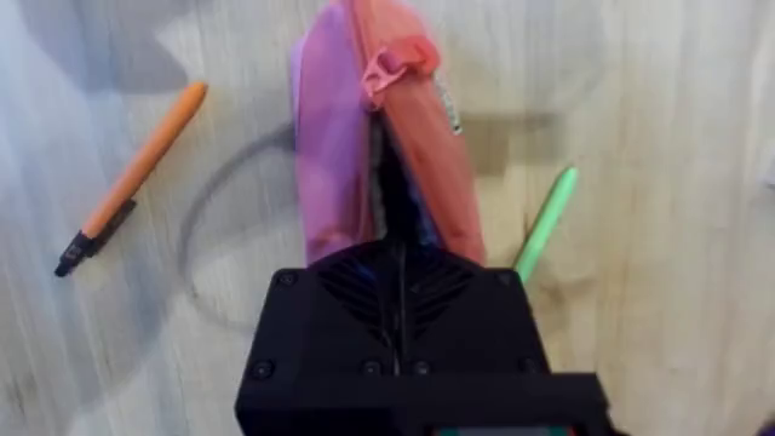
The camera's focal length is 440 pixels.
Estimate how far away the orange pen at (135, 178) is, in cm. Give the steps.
Actual span: about 14.5 cm
Opposite edges: (63, 275), (206, 85)
Span in the image = sqrt((206 - 63)^2 + (275 - 85)^2) = 238 px
Distance from the camera = focal length * actual span / span in the image = 440 * 14.5 / 238 = 26.8 cm
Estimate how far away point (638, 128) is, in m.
0.268
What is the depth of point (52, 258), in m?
0.271
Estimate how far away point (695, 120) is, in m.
0.268
